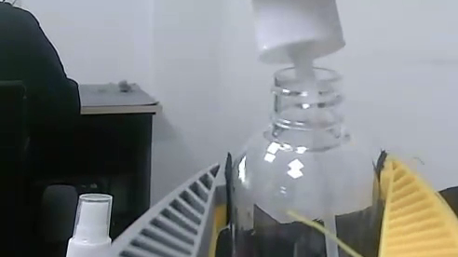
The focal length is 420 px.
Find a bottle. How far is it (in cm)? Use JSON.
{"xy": [303, 167], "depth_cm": 11.3}
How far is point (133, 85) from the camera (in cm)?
176.0
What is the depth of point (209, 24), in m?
1.68
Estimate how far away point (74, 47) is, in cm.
167.0
